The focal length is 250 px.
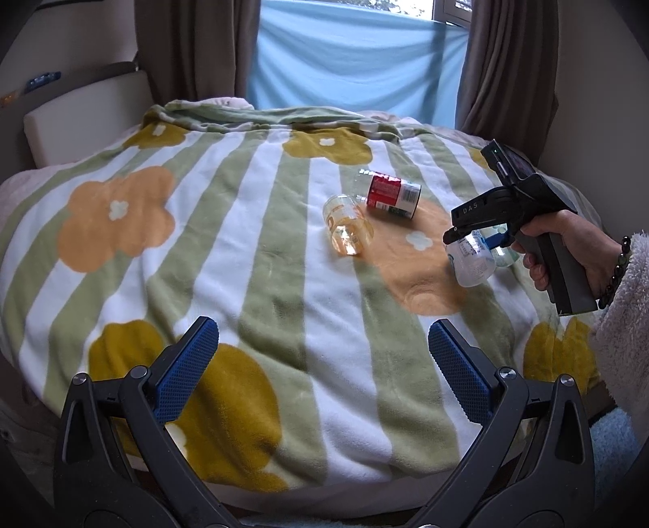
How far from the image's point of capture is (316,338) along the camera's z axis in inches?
9.76

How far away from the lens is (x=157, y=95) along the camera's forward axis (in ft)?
2.550

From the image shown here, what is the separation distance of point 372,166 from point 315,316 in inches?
17.17

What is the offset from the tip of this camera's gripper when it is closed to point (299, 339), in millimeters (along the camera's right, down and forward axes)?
(-25, 57, 113)

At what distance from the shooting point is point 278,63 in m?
0.935

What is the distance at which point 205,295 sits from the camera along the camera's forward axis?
0.273 metres

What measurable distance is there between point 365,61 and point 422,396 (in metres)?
1.282

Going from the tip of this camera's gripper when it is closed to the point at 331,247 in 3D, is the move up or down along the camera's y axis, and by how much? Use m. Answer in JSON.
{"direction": "up", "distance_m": 0.039}

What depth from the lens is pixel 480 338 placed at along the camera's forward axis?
251mm

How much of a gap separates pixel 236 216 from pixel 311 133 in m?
0.433

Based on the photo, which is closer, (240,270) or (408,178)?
(240,270)

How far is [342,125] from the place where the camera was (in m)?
0.701

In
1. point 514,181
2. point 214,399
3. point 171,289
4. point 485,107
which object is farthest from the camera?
point 485,107

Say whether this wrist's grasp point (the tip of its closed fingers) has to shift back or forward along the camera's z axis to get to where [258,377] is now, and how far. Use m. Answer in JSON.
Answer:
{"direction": "forward", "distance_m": 0.067}

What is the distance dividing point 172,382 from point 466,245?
34.5cm

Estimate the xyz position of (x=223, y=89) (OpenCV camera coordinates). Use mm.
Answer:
(-425, -674, 839)

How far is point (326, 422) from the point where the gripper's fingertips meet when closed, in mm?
118

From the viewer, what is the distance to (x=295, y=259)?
1.122 feet

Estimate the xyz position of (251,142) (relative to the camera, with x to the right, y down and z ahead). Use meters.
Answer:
(-0.196, -0.289, 0.612)

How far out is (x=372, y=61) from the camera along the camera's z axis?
0.937 metres

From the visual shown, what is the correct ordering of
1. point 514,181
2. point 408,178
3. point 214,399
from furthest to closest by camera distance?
point 408,178, point 514,181, point 214,399

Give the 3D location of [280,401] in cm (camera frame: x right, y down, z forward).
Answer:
(-3.8, 13.0, 18.4)

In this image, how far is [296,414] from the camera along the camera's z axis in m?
0.175

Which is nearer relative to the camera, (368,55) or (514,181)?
(514,181)

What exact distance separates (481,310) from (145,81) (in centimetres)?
136.6

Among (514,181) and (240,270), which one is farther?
(240,270)

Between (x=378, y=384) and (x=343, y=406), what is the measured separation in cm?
4.1
